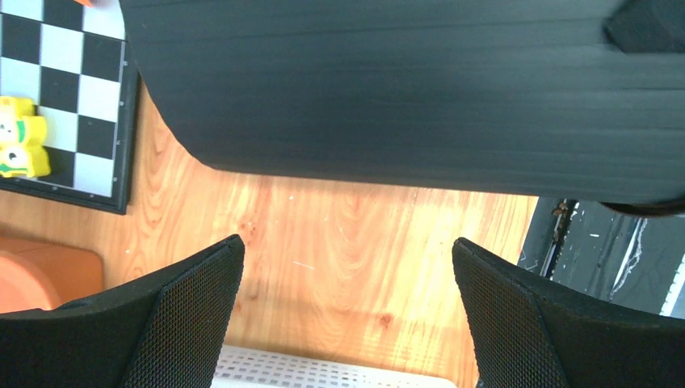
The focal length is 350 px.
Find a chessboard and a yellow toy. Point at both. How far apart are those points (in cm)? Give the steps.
Chessboard: at (67, 68), depth ≈ 30.7 cm
Yellow toy: at (24, 162), depth ≈ 30.6 cm
Gap across the image ≈ 9.1 cm
Depth gap = 30.7 - 30.6 = 0.1 cm
Distance = √(gap across the image² + depth gap²) = √(9.1² + 0.1²) = 9.1 cm
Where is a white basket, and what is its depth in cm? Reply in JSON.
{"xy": [248, 368], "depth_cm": 33.6}
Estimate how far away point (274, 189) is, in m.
0.34
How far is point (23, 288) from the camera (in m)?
0.25
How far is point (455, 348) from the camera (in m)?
0.37
